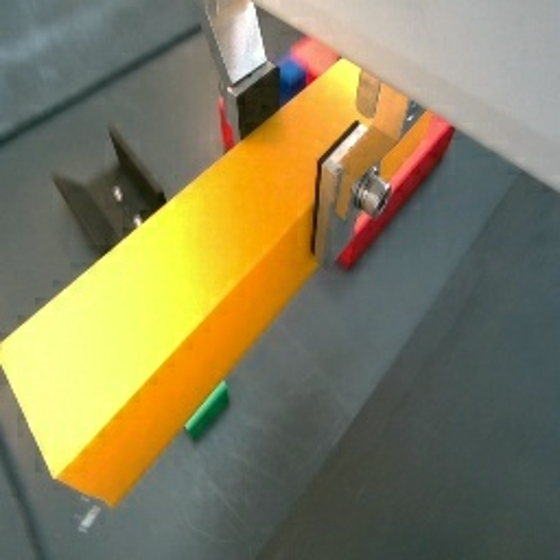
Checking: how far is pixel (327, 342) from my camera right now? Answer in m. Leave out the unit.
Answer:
0.365
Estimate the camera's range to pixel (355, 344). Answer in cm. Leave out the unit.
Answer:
36.4
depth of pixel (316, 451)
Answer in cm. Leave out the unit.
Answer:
31.7
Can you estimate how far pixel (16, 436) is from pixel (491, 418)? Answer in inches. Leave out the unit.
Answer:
16.0
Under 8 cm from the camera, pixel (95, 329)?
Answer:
No.
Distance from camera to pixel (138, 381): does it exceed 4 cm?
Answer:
Yes.
